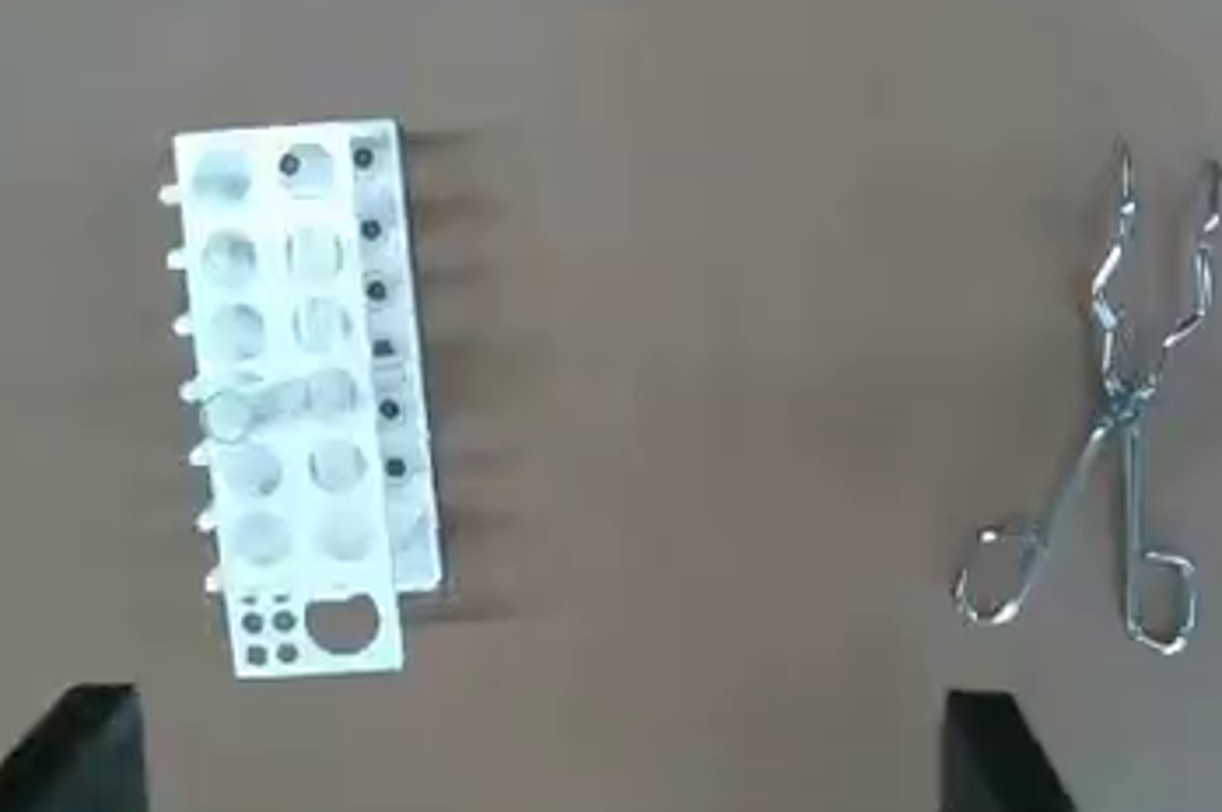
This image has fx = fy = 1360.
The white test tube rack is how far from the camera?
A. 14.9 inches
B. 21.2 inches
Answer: B
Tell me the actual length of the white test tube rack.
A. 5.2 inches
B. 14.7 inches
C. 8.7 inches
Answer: C
